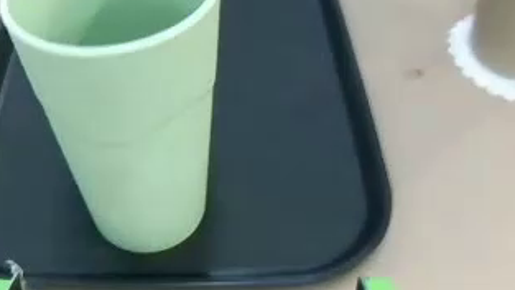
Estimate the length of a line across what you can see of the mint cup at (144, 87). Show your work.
Physical size ≈ 7.4 cm
Endpoints: (29, 78), (211, 93)
Size in the image = √((211 − 29)² + (93 − 78)²) = 183 px
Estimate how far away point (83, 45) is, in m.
0.28
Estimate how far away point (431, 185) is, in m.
0.34
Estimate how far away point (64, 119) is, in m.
0.23
